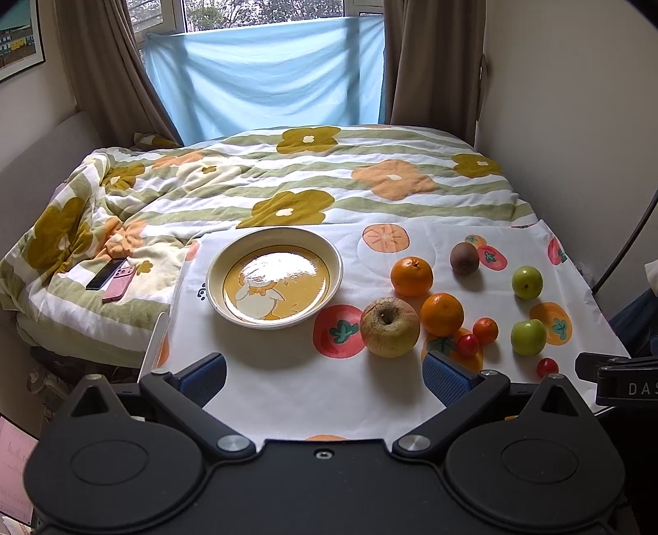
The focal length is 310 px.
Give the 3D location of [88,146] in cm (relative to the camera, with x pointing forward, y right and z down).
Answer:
(113.6, -125.1, -73.8)

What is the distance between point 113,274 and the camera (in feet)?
2.499

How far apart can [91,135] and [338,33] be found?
1.424 metres

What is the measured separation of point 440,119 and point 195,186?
1.290m

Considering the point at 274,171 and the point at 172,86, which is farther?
the point at 172,86

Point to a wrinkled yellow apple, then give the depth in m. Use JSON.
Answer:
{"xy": [390, 326], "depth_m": 0.344}

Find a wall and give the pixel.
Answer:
(576, 124)

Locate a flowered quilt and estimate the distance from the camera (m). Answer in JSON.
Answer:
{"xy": [288, 181], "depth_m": 1.016}

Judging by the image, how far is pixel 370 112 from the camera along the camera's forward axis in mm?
1551

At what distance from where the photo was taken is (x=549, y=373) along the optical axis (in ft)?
1.056

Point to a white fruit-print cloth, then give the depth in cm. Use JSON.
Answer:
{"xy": [288, 371], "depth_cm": 37.1}

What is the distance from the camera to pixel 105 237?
0.855 metres

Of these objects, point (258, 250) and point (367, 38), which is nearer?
point (258, 250)

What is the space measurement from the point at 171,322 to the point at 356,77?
1590mm

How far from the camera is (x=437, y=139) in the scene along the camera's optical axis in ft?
4.081

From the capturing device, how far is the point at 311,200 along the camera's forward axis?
91.8 centimetres

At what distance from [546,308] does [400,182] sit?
70.2 centimetres

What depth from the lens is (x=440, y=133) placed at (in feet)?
4.356

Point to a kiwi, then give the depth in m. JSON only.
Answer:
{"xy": [465, 258], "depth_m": 0.447}

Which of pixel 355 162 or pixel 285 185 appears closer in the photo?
pixel 285 185

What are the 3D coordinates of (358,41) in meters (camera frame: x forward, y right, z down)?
(1.230, 0.177, -1.284)

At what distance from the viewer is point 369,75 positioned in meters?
1.381
